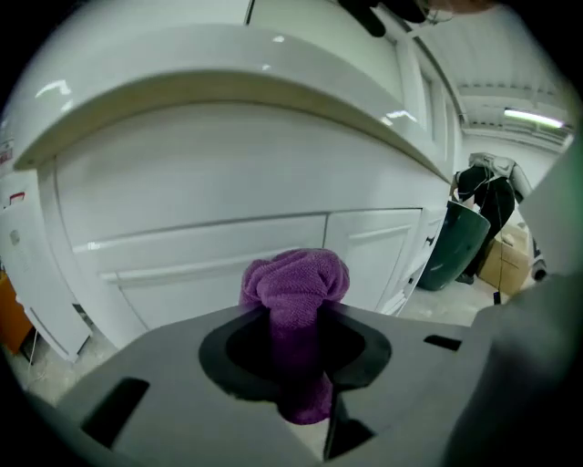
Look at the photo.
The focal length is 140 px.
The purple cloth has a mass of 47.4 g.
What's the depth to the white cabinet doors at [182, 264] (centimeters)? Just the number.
10.0
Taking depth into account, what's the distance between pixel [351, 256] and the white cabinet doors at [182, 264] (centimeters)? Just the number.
20.2
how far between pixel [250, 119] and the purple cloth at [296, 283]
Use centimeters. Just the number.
11.9
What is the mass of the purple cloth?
The purple cloth has a mass of 47.4 g.
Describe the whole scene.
A wide-angle wrist camera looks past a grey gripper with black fingertips holding a purple cloth in front of white cabinets with a glossy white countertop edge. To the right, there is a dark green bin, a cardboard box and what looks like a person or robot in dark and light colours under a lit ceiling light. The edges of the view are dark and curved by the lens.
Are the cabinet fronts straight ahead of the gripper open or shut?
Shut
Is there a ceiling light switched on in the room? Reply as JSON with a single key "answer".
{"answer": "yes"}
